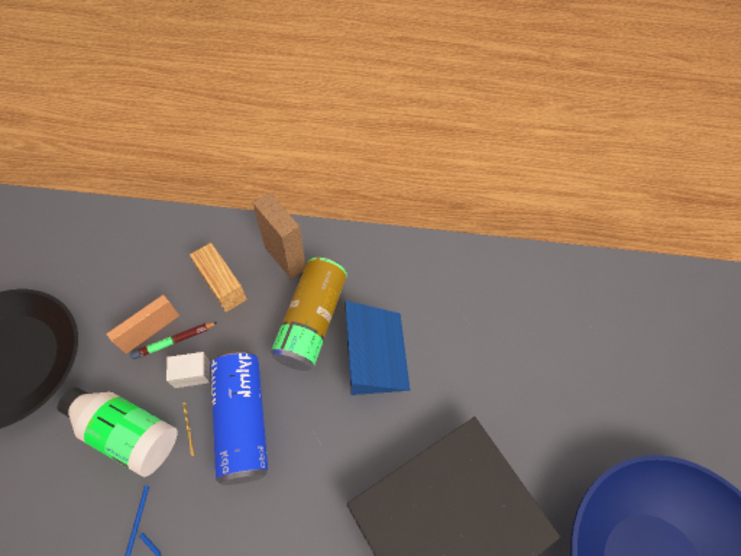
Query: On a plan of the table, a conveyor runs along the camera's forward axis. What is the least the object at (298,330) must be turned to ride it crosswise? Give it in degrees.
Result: 74°
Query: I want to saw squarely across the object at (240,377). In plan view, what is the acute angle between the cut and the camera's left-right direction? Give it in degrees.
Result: 15°
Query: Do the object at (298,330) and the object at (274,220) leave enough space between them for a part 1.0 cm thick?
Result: no
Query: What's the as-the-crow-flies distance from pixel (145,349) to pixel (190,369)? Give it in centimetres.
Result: 7.4 cm
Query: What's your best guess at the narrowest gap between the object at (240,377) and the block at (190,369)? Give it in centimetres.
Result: 0.8 cm
